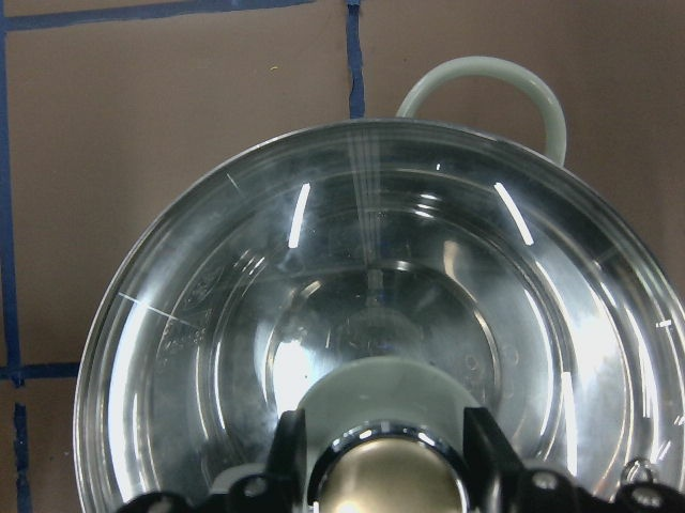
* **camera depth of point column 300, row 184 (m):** 0.212
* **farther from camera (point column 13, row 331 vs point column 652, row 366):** point column 13, row 331
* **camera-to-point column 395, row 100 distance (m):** 0.325
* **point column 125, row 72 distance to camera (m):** 0.333
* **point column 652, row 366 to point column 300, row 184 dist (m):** 0.160
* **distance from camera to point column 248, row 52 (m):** 0.329
